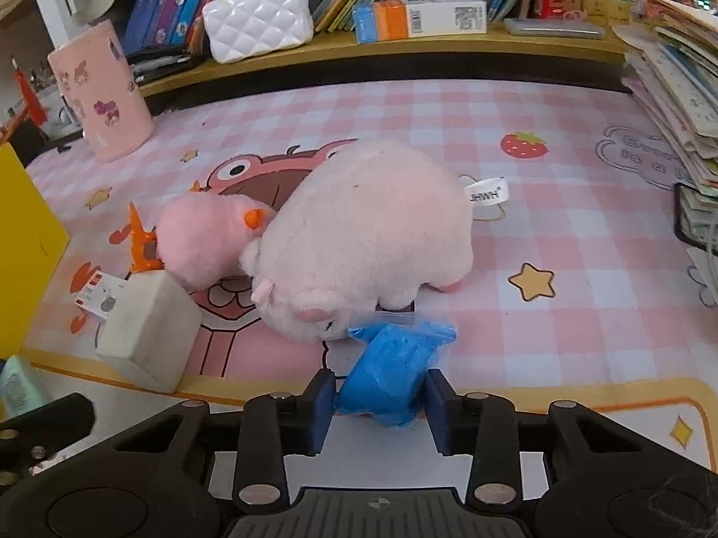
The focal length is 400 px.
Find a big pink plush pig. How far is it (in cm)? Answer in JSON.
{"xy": [369, 249], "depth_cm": 15.2}
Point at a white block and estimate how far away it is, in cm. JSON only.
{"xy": [147, 334], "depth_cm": 16.3}
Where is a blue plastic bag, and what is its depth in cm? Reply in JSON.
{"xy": [391, 361], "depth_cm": 13.3}
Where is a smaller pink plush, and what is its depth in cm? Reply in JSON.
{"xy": [198, 241], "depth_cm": 18.6}
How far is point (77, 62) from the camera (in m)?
0.283
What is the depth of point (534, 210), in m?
0.232
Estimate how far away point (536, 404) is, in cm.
15.6
